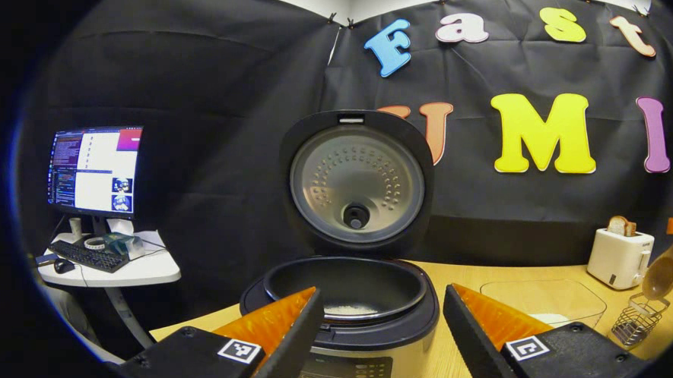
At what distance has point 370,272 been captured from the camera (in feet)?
1.138

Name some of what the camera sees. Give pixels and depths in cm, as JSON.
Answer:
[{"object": "rice cooker", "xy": [358, 338], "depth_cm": 15.2}]

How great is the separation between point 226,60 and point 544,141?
3.767ft

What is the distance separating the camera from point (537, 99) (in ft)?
1.575

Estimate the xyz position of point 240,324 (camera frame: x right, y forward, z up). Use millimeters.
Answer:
(-51, 93, -73)

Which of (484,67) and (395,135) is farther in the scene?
(484,67)

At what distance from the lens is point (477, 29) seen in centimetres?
59.8

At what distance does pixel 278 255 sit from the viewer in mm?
994

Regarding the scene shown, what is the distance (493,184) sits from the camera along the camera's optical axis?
595 mm

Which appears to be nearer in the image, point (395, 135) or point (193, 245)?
point (395, 135)

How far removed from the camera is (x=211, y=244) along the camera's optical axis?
2.707ft

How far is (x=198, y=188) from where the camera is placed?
790 millimetres

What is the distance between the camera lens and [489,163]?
0.605 m

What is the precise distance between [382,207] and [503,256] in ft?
1.780

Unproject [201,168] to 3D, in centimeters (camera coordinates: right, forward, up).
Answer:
(-50.5, 79.1, 8.5)

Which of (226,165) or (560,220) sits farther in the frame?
(226,165)

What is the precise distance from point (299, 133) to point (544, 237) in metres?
0.710

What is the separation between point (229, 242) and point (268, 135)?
506 mm
